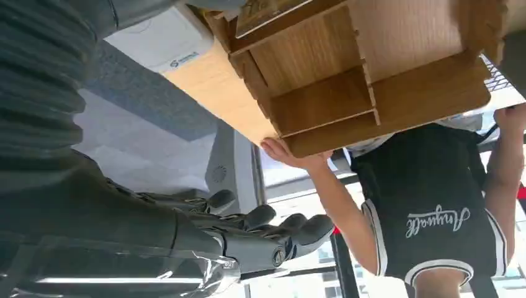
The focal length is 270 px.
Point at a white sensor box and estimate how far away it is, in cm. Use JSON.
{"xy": [156, 37], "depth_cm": 26.2}
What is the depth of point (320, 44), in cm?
26.2
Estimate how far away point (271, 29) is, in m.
0.212
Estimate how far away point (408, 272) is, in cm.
72.6
